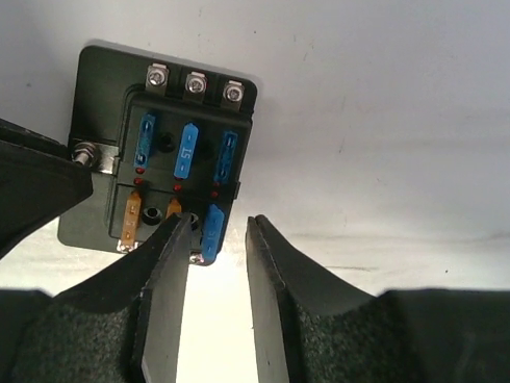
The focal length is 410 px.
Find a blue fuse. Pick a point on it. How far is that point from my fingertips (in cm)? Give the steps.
Where the fingertips would meet: pixel (210, 223), depth ≈ 14.9 cm
Blue fuse: pixel (188, 136), depth ≈ 15.4 cm
Ahead = object depth − fingertip depth = 15.4 − 14.9 = 0.5 cm
Right of the fingertips ≈ -0.8 cm
Down from the fingertips ≈ -3.2 cm
Straight-line distance = √(ahead² + right² + down²) = √(0.5² + (-0.8)² + (-3.2)²) = 3.3 cm
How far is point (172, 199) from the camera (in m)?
0.168
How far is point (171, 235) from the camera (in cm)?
11.5
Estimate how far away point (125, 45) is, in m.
0.159
